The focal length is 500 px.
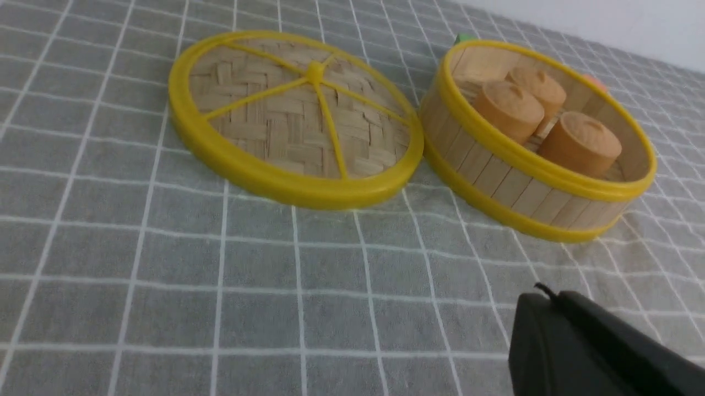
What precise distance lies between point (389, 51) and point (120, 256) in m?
0.402

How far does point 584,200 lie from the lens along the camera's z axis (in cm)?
39.4

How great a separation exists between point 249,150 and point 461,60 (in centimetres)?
25.8

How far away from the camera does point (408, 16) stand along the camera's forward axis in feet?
2.226

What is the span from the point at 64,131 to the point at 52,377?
0.174 meters

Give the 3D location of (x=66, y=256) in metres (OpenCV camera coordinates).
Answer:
(-0.156, 0.028, 0.271)

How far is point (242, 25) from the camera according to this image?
511mm

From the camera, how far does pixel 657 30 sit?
87.8 centimetres

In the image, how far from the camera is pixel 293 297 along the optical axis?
0.300 m

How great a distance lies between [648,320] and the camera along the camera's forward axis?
394mm

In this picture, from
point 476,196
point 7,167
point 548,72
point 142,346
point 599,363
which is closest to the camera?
point 599,363

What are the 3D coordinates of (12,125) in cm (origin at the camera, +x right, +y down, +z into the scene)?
(-22.0, -5.1, 32.1)

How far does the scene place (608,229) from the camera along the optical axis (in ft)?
1.537

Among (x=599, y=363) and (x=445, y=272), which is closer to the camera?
(x=599, y=363)

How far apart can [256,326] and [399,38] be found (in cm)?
45.0

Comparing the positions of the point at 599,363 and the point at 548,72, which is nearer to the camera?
the point at 599,363

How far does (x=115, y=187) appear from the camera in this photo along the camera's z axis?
12.37 inches

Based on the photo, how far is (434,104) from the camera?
0.433m

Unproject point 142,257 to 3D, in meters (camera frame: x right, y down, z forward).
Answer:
(-0.122, 0.030, 0.286)

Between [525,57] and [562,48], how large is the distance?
319mm

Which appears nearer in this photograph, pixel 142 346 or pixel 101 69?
pixel 142 346

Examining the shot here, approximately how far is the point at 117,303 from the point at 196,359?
0.170 ft

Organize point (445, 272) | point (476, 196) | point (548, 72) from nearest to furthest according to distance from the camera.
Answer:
point (445, 272)
point (476, 196)
point (548, 72)
